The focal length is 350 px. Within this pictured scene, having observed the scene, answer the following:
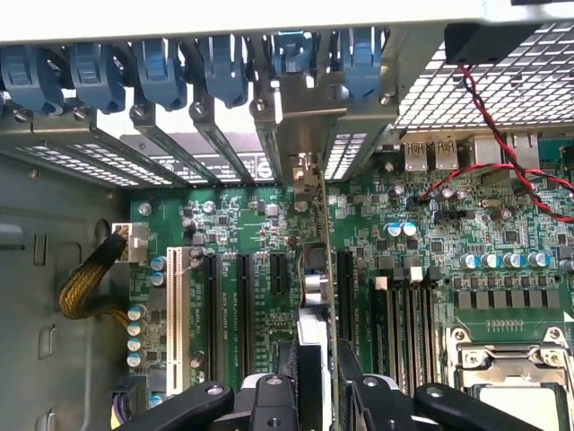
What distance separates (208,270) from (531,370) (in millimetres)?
199

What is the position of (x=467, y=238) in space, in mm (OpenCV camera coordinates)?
(112, 12, 217)

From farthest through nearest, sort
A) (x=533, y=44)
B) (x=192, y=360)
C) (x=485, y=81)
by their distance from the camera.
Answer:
(x=192, y=360), (x=485, y=81), (x=533, y=44)

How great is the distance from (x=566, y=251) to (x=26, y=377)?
0.292 m

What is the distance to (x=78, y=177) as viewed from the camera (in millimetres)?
180

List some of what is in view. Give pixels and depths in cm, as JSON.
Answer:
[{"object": "processor socket", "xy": [512, 373], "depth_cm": 20.3}, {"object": "blue latches", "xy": [161, 73], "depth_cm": 10.3}]

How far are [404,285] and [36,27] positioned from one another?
0.655ft

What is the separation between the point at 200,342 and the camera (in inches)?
8.53

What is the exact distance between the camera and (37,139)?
124 millimetres

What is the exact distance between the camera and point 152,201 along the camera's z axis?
0.744 ft

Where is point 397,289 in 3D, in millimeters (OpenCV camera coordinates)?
(64, 40, 204)

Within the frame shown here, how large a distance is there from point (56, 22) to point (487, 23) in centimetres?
9.4

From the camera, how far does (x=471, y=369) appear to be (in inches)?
8.11

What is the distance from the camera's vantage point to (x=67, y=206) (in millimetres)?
179

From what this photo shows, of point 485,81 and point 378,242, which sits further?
point 378,242

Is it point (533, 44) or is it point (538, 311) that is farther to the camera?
point (538, 311)

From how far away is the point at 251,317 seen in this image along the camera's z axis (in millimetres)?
215

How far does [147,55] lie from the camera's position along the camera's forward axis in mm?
103
